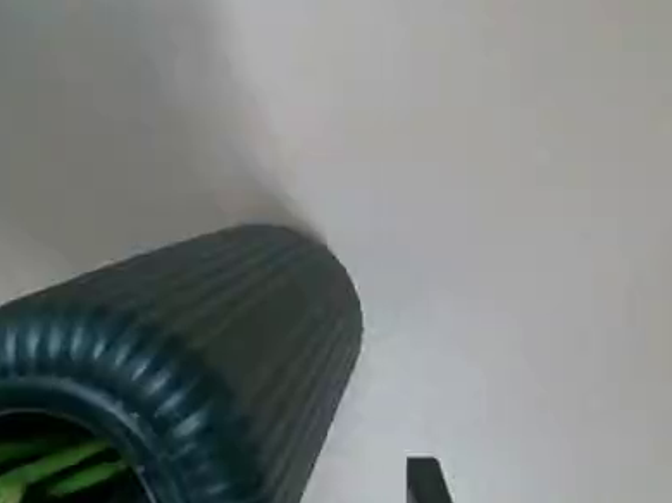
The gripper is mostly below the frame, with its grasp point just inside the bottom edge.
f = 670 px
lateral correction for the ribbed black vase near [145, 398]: left
